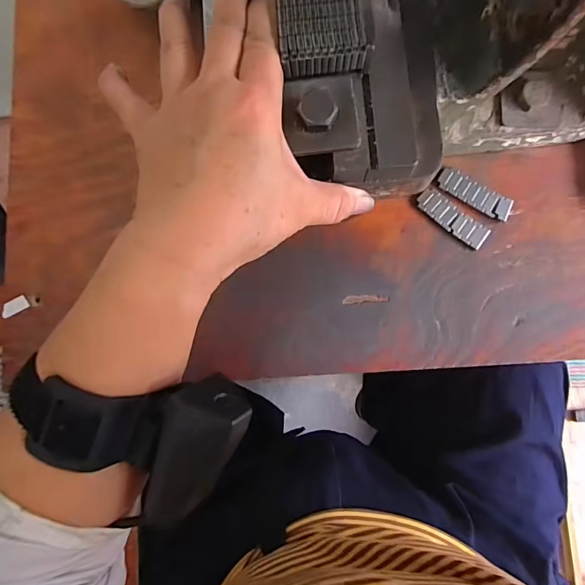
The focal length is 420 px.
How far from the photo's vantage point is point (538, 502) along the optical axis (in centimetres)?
41.0

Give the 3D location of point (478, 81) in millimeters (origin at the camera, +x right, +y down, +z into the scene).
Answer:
(100, -114, 224)

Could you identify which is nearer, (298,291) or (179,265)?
(179,265)

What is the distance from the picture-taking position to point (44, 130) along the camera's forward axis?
31.4 centimetres

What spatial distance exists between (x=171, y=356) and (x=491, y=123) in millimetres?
254

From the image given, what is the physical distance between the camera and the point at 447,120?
0.825ft

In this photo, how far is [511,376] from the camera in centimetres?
41.9

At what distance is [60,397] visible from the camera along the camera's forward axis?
172 millimetres

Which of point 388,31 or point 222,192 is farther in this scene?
point 388,31

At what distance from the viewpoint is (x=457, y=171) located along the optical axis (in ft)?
0.98

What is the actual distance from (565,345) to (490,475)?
0.20 meters

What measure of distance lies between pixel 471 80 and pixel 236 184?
0.15 metres

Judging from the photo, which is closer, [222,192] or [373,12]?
[222,192]

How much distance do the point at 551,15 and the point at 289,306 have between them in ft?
0.68

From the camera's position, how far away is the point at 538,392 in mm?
413

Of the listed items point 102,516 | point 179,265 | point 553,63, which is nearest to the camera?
point 179,265

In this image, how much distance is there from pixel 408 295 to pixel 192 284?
6.64 inches

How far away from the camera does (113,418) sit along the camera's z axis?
178mm

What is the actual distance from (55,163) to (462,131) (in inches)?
11.54

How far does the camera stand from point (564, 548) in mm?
719

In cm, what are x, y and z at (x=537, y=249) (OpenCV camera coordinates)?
(17.3, -3.1, 29.3)

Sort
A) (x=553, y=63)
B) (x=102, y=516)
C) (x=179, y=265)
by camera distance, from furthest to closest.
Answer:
(x=553, y=63)
(x=102, y=516)
(x=179, y=265)

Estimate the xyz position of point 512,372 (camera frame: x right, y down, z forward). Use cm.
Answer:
(22.2, 8.1, 41.9)
